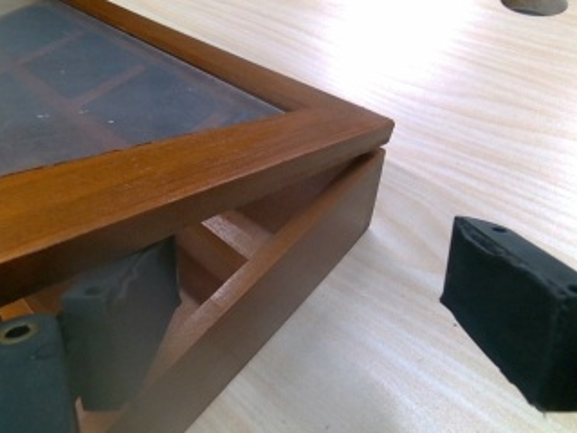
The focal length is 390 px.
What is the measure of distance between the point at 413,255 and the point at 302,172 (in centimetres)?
9.8

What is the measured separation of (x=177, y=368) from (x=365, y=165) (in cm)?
10.4

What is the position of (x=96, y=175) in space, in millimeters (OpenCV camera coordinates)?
(-40, -9, 81)

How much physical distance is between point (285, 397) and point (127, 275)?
0.10 m

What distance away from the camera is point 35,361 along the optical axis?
0.172ft

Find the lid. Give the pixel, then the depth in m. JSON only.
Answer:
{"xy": [119, 193], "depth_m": 0.077}

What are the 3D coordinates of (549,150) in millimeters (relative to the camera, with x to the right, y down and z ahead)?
(146, -37, 223)

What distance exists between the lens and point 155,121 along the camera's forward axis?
0.584ft

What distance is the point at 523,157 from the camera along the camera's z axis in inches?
8.69

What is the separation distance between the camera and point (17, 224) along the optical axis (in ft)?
0.21

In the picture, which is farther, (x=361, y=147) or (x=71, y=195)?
(x=361, y=147)

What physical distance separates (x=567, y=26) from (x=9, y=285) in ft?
1.26

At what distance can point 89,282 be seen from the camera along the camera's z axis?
0.07 meters

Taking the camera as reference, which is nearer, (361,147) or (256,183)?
(256,183)

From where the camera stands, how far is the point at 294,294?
0.16 m

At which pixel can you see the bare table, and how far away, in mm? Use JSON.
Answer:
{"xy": [473, 116], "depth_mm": 243}

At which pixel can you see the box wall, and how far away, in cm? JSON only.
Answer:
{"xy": [274, 271], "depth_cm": 11.7}

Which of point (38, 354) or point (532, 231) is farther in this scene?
point (532, 231)

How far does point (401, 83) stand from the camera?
0.877ft

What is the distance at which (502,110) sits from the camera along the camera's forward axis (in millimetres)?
246
